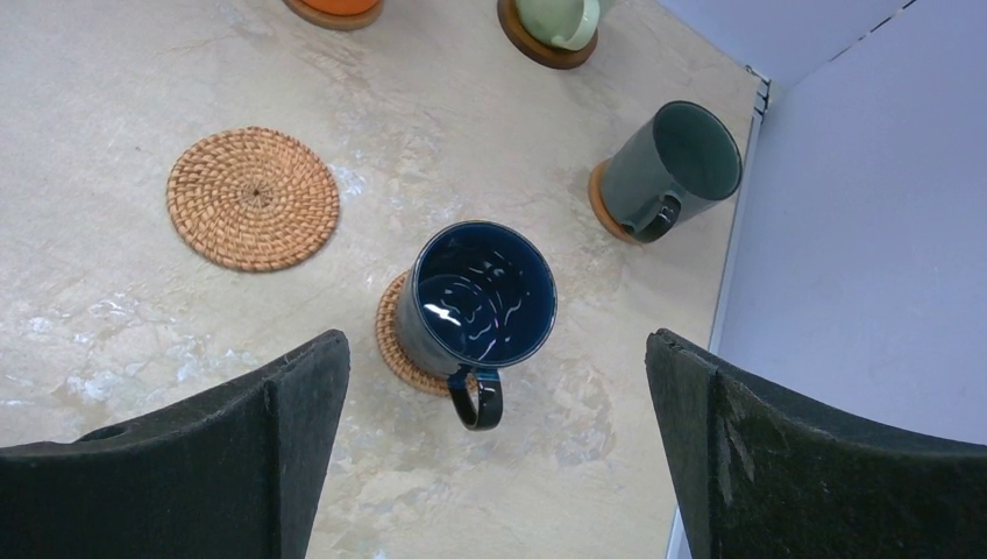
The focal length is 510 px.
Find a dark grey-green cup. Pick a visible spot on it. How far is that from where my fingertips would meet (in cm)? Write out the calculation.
Where the fingertips would meet: at (497, 339), depth ≈ 15.0 cm
Dark grey-green cup: at (643, 191), depth ≈ 40.6 cm
Forward = object depth - fingertip depth = 40.6 - 15.0 = 25.6 cm
Right of the fingertips ≈ 11.4 cm
Down from the fingertips ≈ -9.3 cm
Total distance = √(forward² + right² + down²) = √(25.6² + 11.4² + (-9.3)²) = 29.5 cm
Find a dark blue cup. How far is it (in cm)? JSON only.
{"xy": [474, 320], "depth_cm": 37.4}
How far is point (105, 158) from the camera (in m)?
0.319
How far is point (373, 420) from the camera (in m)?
0.335
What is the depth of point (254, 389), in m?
0.096
